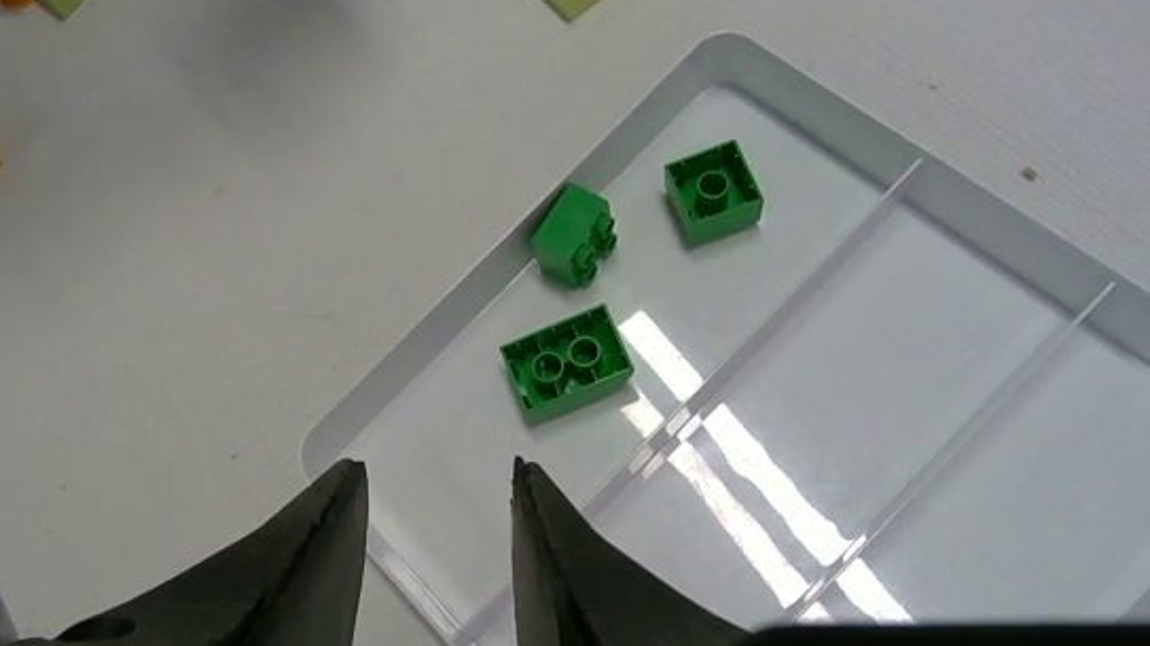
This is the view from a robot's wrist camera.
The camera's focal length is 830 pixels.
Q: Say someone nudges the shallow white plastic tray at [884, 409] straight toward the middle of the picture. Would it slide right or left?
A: left
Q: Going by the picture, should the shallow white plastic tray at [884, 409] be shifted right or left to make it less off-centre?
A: left
